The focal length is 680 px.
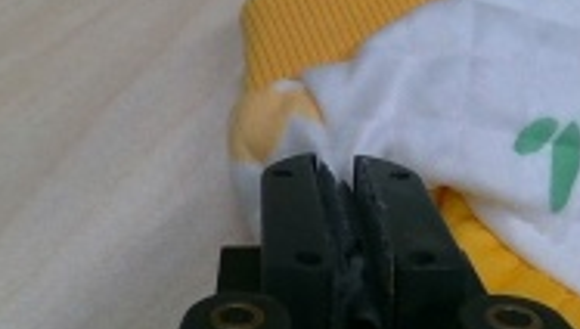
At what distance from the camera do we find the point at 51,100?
0.135 meters

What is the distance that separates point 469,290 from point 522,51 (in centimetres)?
3.7

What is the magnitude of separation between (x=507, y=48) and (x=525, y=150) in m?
0.015

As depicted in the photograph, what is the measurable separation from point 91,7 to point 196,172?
0.145 ft

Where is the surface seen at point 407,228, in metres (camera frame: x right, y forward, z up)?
(0.014, 0.082, -0.008)

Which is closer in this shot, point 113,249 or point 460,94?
point 460,94

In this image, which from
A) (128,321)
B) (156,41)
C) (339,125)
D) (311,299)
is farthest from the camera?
(156,41)

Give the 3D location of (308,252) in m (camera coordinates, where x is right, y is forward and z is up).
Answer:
(0.002, 0.079, -0.010)

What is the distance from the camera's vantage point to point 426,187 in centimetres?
9.4

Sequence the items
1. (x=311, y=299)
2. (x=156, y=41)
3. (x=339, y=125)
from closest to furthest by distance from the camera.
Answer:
(x=311, y=299), (x=339, y=125), (x=156, y=41)

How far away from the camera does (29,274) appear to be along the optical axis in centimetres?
12.2

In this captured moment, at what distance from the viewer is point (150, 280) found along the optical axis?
0.402 feet

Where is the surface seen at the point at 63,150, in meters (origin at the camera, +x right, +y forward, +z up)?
(-0.044, 0.131, 0.003)

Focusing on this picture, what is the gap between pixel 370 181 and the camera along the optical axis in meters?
0.090

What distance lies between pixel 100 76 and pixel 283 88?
0.168 ft

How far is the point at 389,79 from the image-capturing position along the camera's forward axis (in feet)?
0.318

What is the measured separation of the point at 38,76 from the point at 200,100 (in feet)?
0.110

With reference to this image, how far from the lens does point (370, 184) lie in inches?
3.55

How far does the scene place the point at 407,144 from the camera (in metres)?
0.094

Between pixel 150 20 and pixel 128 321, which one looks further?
pixel 150 20

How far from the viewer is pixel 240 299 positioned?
2.89 inches

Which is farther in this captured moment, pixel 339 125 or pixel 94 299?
pixel 94 299

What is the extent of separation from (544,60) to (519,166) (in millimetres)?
16
